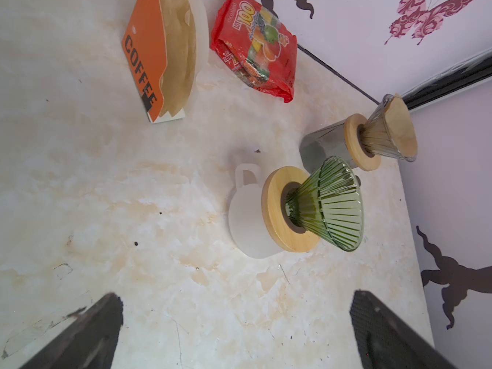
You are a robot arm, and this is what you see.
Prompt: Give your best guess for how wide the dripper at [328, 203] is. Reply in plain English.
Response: The dripper at [328, 203] measures 8.6 cm across.

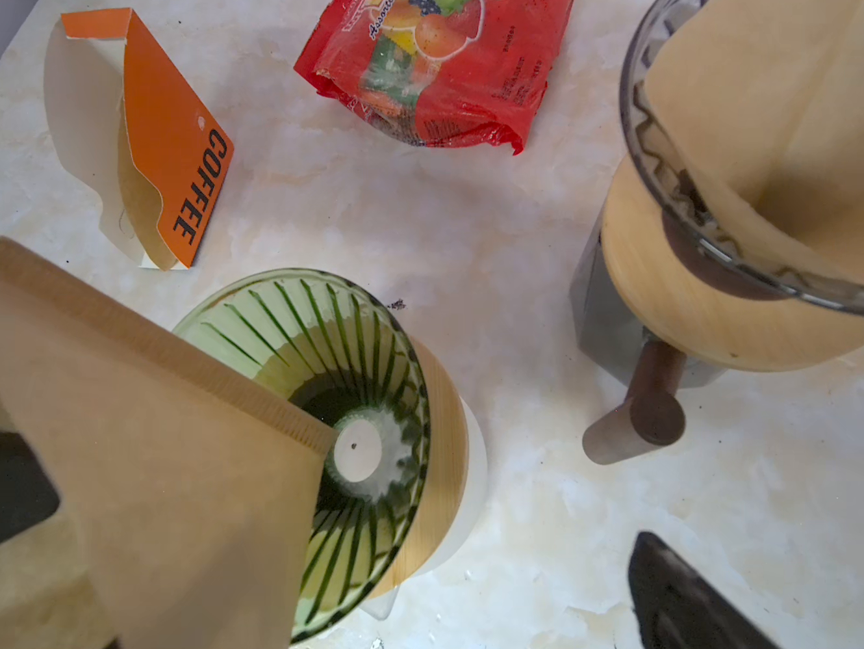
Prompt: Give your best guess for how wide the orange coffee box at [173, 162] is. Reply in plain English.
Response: The orange coffee box at [173, 162] measures 9.5 cm across.

